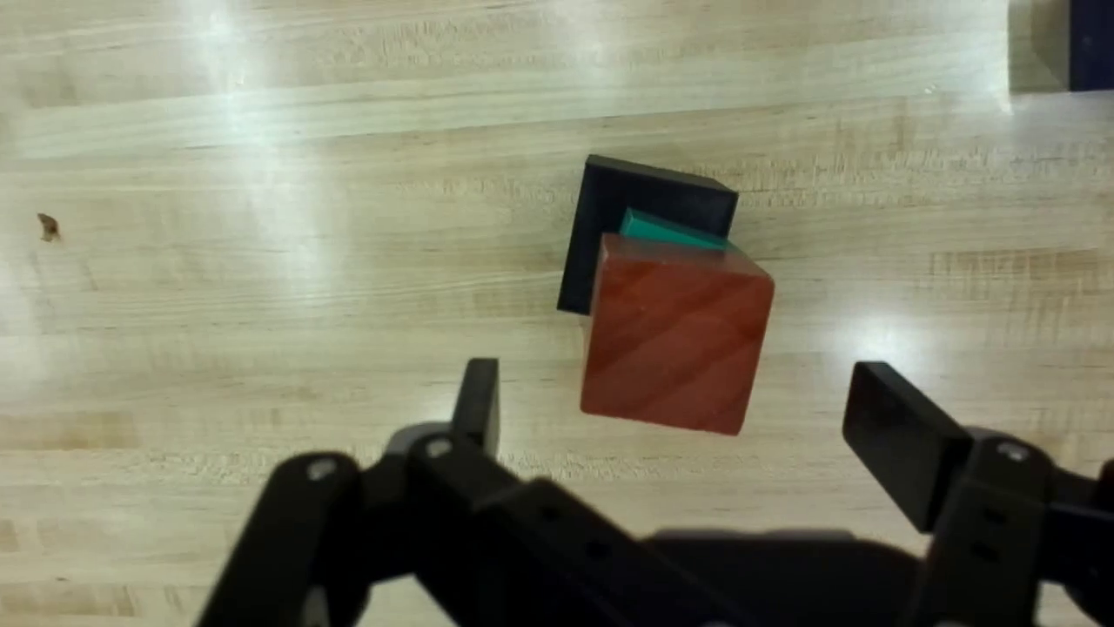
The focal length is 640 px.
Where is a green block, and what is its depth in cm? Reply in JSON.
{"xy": [644, 227], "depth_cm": 23.2}
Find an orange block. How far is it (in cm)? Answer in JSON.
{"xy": [682, 297], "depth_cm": 18.3}
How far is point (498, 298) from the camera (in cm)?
36.0
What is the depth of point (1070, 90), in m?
0.303
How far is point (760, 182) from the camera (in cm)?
32.9
